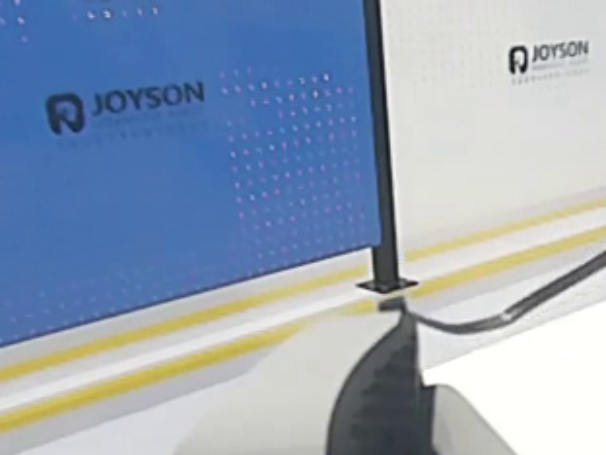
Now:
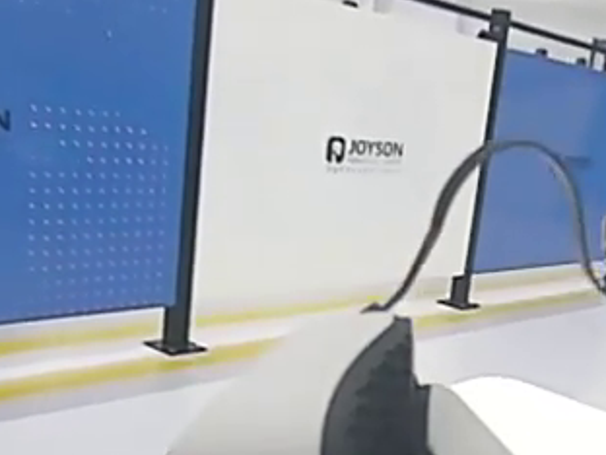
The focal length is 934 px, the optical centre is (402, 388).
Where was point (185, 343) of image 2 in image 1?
[396, 279]
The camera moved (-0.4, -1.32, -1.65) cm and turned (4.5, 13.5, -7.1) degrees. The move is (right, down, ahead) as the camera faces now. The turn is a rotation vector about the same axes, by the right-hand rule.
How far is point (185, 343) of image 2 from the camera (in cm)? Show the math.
Match in image 1: (396, 279)
Lens distortion: small
Corrected for the turn = (396, 279) rotated by (-4.5, -13.5, 7.1) degrees = (182, 337)
Parallax in y = 337 − 343 = -6 px, too small to triangulate
Depth ≈ 276.9 cm
